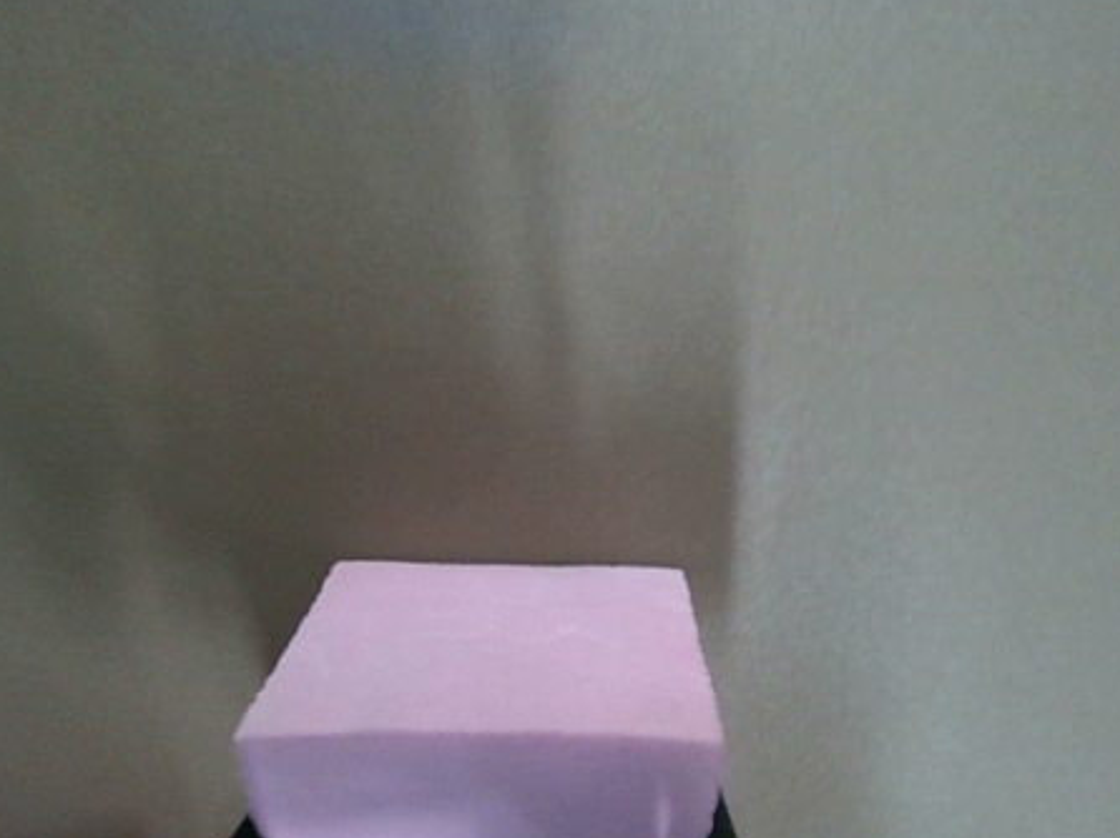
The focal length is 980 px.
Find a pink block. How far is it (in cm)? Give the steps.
Location: (480, 748)
Edge pixels: (257, 817), (709, 817)
Size in pixels = 709 − 257 = 452 px
True size ≈ 5.8 cm
Distance = focal length × true size ÷ size in pixels = 980 × 5.8 ÷ 452 = 12.6 cm
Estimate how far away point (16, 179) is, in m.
0.160
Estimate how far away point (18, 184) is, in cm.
16.0
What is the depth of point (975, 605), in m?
0.178
